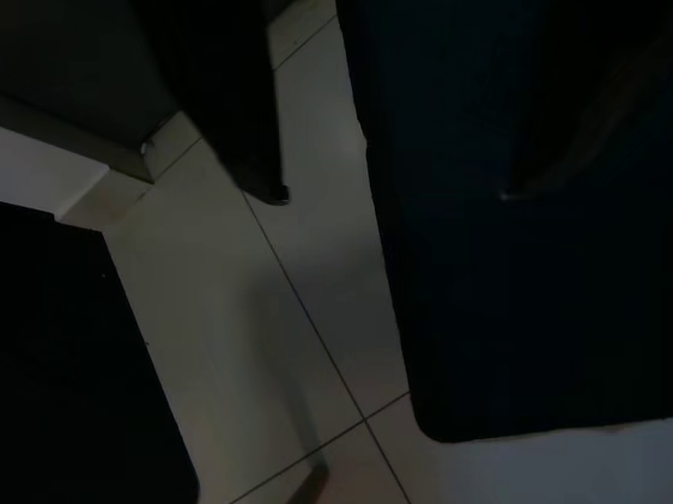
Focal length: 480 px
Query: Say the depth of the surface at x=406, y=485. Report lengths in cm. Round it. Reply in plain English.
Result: 65 centimeters.
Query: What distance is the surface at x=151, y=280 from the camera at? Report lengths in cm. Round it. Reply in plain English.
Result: Maybe 91 centimeters.
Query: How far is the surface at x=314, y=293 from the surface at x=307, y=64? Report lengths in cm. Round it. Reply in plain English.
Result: My estimate is 39 centimeters.
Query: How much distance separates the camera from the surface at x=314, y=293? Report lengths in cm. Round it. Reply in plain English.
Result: 76 centimeters.
